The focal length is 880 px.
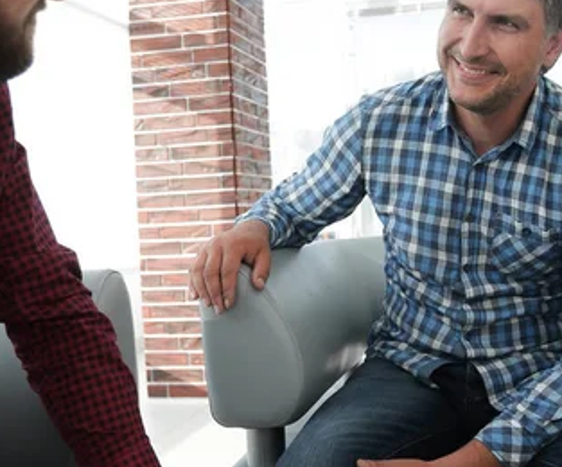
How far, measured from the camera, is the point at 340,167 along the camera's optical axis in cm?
167

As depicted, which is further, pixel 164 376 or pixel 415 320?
pixel 164 376

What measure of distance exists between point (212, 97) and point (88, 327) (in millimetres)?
2982

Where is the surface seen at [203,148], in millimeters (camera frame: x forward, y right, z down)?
(4001, -339, -378)

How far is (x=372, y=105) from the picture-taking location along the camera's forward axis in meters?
1.70

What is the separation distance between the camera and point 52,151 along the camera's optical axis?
4772mm

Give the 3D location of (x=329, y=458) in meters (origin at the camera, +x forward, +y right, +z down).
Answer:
(1.30, 0.07, 0.34)

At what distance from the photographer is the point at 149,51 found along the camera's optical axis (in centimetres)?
408

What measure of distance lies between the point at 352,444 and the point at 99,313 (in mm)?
456

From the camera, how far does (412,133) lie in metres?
1.63

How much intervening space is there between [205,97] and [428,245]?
2563mm

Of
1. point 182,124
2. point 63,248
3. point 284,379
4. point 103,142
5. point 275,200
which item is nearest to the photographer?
point 63,248

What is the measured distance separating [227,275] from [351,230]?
4.86m

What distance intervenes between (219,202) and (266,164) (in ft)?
1.67

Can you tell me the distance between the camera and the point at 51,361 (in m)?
1.09

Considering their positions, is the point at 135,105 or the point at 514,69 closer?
the point at 514,69

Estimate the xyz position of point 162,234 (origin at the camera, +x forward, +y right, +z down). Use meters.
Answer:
(4.09, -0.53, 0.01)

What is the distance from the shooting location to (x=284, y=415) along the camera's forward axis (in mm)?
1440

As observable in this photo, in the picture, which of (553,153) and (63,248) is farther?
(553,153)

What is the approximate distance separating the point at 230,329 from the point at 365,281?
0.46m

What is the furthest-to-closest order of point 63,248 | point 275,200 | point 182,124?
1. point 182,124
2. point 275,200
3. point 63,248

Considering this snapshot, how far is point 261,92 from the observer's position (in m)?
4.40

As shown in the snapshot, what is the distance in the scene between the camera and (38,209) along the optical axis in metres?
1.14
